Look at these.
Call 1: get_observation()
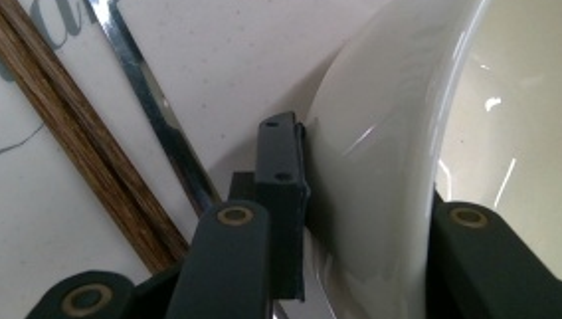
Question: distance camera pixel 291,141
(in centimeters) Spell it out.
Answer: Nine centimetres.

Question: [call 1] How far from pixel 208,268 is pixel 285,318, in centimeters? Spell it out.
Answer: Eight centimetres.

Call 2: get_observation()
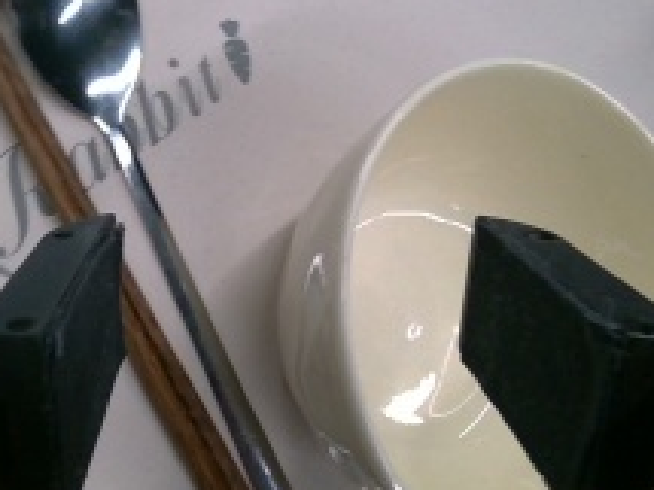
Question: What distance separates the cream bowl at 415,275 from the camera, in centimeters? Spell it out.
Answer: Twenty-two centimetres.

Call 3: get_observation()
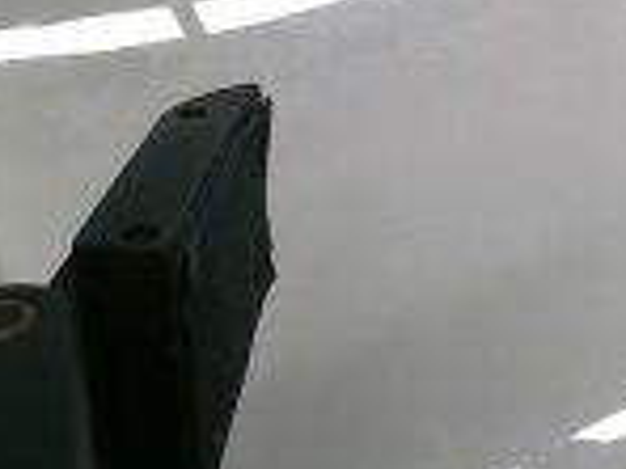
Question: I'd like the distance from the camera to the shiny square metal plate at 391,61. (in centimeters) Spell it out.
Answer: Seventeen centimetres.

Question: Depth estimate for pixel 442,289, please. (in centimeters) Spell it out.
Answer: Seventeen centimetres.

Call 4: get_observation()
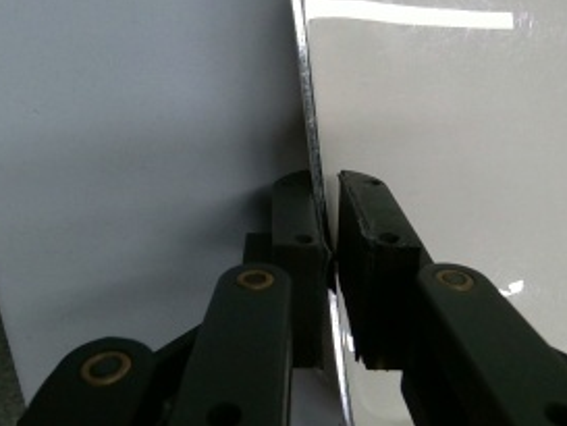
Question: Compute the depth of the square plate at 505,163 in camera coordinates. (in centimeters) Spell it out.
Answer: Eleven centimetres.

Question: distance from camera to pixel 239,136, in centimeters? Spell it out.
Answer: Ten centimetres.

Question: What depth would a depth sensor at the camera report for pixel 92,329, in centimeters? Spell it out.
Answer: Ten centimetres.

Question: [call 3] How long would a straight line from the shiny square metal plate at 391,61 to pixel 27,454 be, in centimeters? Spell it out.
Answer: Twelve centimetres.

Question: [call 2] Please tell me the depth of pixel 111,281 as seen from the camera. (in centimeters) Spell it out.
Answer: Ten centimetres.

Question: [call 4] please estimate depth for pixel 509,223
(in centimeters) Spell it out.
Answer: Twelve centimetres.

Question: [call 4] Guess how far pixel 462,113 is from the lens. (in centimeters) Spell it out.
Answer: Ten centimetres.

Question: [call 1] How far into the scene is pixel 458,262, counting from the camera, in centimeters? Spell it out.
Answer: Six centimetres.

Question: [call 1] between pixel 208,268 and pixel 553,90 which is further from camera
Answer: Pixel 553,90.

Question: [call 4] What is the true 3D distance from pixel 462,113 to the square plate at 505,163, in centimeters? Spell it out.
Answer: Two centimetres.

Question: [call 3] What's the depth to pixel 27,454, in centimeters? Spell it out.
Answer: Six centimetres.

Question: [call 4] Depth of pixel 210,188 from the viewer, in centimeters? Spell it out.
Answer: Ten centimetres.

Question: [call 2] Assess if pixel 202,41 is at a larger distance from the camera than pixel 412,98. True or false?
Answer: True.

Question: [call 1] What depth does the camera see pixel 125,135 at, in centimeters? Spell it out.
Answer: Eleven centimetres.

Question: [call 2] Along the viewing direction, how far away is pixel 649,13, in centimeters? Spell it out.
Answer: Thirty-one centimetres.

